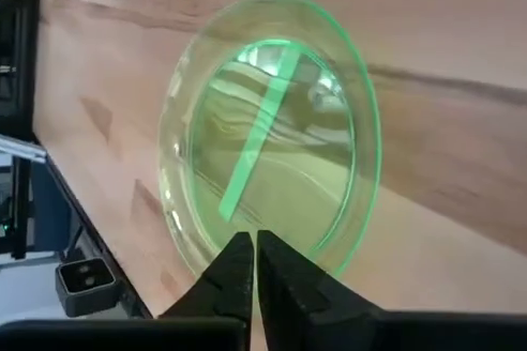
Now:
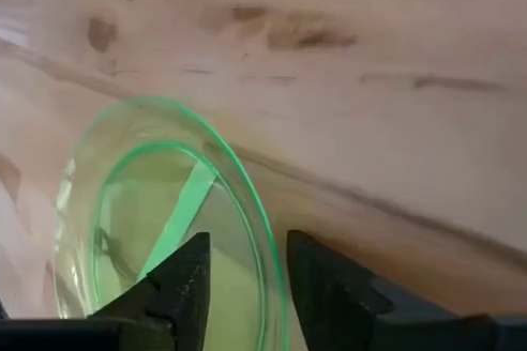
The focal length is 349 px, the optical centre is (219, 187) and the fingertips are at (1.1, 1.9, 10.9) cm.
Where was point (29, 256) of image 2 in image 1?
[121, 182]
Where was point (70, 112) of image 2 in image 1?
[158, 54]
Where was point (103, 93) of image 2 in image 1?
[186, 31]
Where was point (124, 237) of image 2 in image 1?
[213, 150]
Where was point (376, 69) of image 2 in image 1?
out of view
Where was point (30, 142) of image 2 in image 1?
[122, 86]
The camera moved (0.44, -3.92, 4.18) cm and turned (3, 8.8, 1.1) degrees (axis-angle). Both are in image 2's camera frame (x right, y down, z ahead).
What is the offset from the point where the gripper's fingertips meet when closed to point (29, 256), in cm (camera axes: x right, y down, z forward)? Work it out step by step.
Match in image 1: (121, 182)
Lens distortion: small
Without the rotation = (121, 182) rotated by (-3, -8.8, -1.1) degrees = (60, 203)
Parallax in y = 203 - 256 = -53 px
Pixels from centre = 203 - 187 = 16 px
Depth = (focal length * move down - pixels from centre * move ahead) / parallax = (349 * (-3.92) - 16 * 4.18) / (-53) = (-1368.08 - 66.88) / (-53) = -1434.96 / (-53) = 27.1 cm
Right of the camera ≈ -14.9 cm
Down from the camera ≈ 5.4 cm
Offset = (right, down, depth) - fingertips = (-14.9, 5.4, 27.1) - (1.1, 1.9, 10.9) = (-16.0, 3.5, 16.2) cm
Would closing now pinch that exact spot? no
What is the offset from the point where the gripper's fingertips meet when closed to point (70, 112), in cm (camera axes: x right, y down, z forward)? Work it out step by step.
Match in image 1: (158, 54)
Lens distortion: small
Without the rotation = (158, 54) rotated by (-3, -8.8, -1.1) degrees = (100, 71)
Parallax in y = 71 - 112 = -41 px
Pixels from centre = 71 - 187 = -116 px
Depth = (focal length * move down - pixels from centre * move ahead) / parallax = (349 * (-3.92) - (-116) * 4.18) / (-41) = (-1368.08 - (-484.88)) / (-41) = -883.2 / (-41) = 21.5 cm
Right of the camera = (x - centre x) * depth / focal length = (70 - 219) * 21.5 / 349 = -9.2 cm
Down from the camera = (y - centre y) * depth / focal length = (112 - 187) * 21.5 / 349 = -4.6 cm
Offset = (right, down, depth) - fingertips = (-9.2, -4.6, 21.5) - (1.1, 1.9, 10.9) = (-10.3, -6.5, 10.6) cm
Would closing now pinch that exact spot? no
